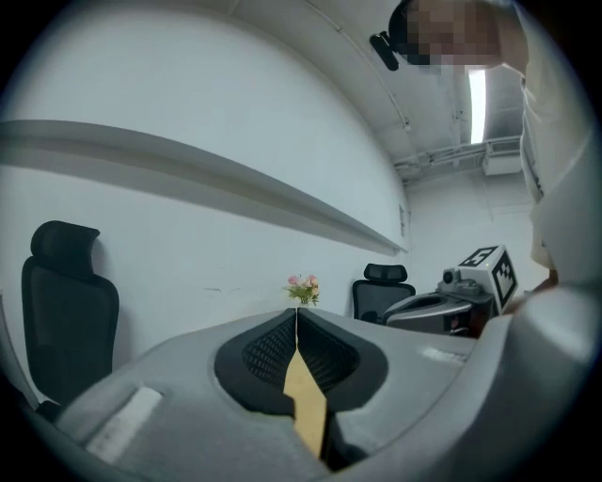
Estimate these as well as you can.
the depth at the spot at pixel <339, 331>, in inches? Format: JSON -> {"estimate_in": 2.6}
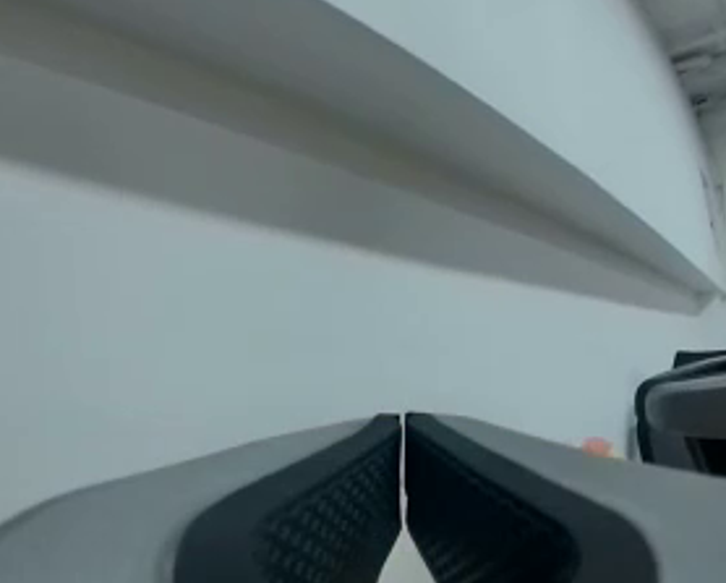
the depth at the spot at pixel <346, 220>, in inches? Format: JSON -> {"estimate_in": 18.9}
